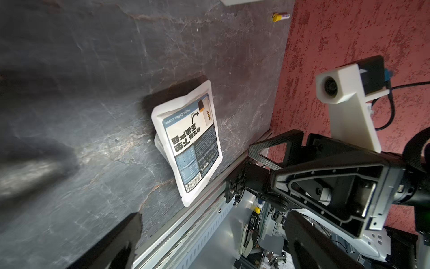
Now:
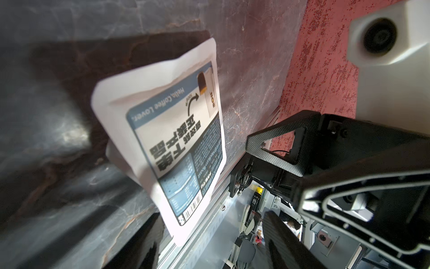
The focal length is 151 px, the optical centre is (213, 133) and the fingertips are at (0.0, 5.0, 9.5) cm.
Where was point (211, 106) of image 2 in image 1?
[208, 119]
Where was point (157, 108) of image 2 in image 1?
[176, 119]
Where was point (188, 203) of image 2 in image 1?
[192, 178]
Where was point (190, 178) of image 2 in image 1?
[193, 161]
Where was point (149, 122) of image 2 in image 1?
[171, 125]
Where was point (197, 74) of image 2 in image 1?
[198, 101]
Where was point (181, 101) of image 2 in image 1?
[188, 116]
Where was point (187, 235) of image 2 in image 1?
[190, 203]
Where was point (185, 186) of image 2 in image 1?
[190, 165]
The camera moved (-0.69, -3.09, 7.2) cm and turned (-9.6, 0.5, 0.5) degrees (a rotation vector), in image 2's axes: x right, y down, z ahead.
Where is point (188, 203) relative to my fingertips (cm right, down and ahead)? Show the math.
In image 1: (192, 178)
Lens distortion: small
With the camera's turn undone = (192, 178) rotated by (9.6, -0.5, -0.5) degrees = (192, 152)
Parallax in y = 152 - 203 = -51 px
Pixels from centre = 152 - 133 = 19 px
Depth = (focal length × move down - pixels from centre × move ahead) / parallax = (151 × (-3.09) - 19 × 7.2) / (-51) = (-466.59 - 136.8) / (-51) = -603.39 / (-51) = 11.8 cm
Right of the camera ≈ -1.9 cm
Down from the camera ≈ 5.1 cm
Offset = (right, down, depth) - fingertips = (-1.9, 5.1, 11.8) - (0.0, 5.0, 9.5) = (-1.9, 0.1, 2.3) cm
Between the fingers? no
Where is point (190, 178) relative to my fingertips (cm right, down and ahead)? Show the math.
In image 1: (193, 161)
Lens distortion: small
With the camera's turn undone = (193, 161) rotated by (9.6, -0.5, -0.5) degrees = (192, 136)
Parallax in y = 136 - 178 = -42 px
Pixels from centre = 136 - 133 = 3 px
Depth = (focal length × move down - pixels from centre × move ahead) / parallax = (151 × (-3.09) - 3 × 7.2) / (-42) = (-466.59 - 21.6) / (-42) = -488.19 / (-42) = 11.6 cm
Right of the camera ≈ -1.7 cm
Down from the camera ≈ 3.2 cm
Offset = (right, down, depth) - fingertips = (-1.7, 3.2, 11.6) - (0.0, 5.0, 9.5) = (-1.7, -1.8, 2.1) cm
Between the fingers? no
